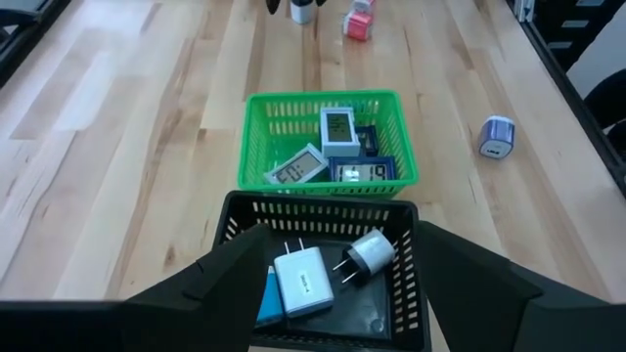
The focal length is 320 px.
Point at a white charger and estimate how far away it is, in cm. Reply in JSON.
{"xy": [298, 265], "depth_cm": 25.1}
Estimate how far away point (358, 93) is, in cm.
32.0
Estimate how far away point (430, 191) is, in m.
0.322
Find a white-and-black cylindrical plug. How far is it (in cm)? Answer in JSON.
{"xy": [370, 253], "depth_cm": 25.4}
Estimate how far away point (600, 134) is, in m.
0.357
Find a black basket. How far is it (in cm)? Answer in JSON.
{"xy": [375, 321], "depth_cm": 25.3}
